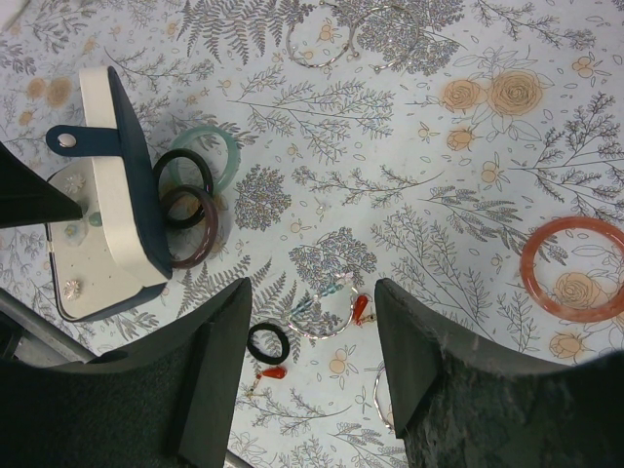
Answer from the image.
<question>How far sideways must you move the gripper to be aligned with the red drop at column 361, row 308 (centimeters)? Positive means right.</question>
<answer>3.7</answer>
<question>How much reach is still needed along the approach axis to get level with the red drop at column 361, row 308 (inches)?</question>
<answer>2.8</answer>
